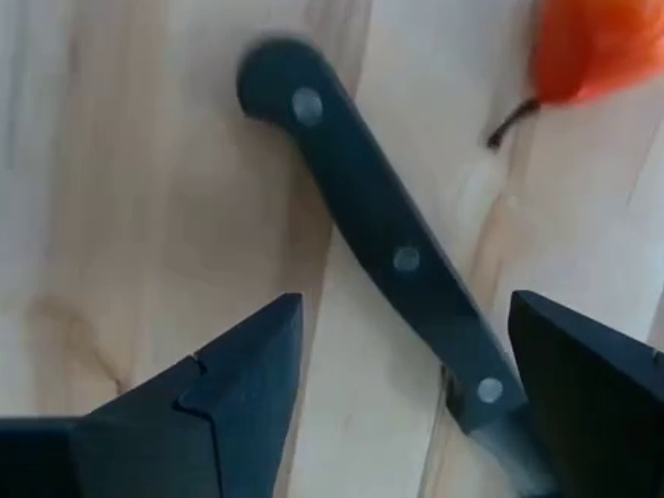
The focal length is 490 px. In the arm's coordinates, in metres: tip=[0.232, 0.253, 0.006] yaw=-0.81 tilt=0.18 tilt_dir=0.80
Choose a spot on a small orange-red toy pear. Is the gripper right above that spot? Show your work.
Small orange-red toy pear: at (619, 20)
Where the gripper would land: (416, 306)
Error right in the picture ≈ 0.035 m
Error up in the picture ≈ 0.058 m
Picture right, in the arm's axes = (cos(yaw), sin(yaw)) = (cos(-0.81), sin(-0.81)) = (0.689, -0.724)
Picture up, in the arm's axes = (-sin(yaw), cos(yaw)) = (0.724, 0.689)
Move = error right × picture right + error up × picture up = 0.035 × (0.689, -0.724) + 0.058 × (0.724, 0.689) = (0.066, 0.015) m
New position = tip + move = (0.232, 0.253) + (0.066, 0.015) = (0.298, 0.268) m
Length of the move = √(0.066² + 0.015²) = 0.068 m
Lined up (within 0.02 m)? 0.068 ≥ 0.02, so no
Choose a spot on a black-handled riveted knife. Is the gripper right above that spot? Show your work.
Black-handled riveted knife: at (382, 261)
Where the gripper would land: (416, 306)
Error right in the picture ≈ -0.008 m
Error up in the picture ≈ 0.010 m
Picture right, in the arm's axes = (cos(yaw), sin(yaw)) = (cos(-0.81), sin(-0.81)) = (0.689, -0.724)
Picture up, in the arm's axes = (-sin(yaw), cos(yaw)) = (0.724, 0.689)
Move = error right × picture right + error up × picture up = -0.008 × (0.689, -0.724) + 0.010 × (0.724, 0.689) = (0.002, 0.013) m
New position = tip + move = (0.232, 0.253) + (0.002, 0.013) = (0.234, 0.266) m
Length of the move = √(0.002² + 0.013²) = 0.013 m
Lined up (within 0.02 m)? 0.013 < 0.02, so yes
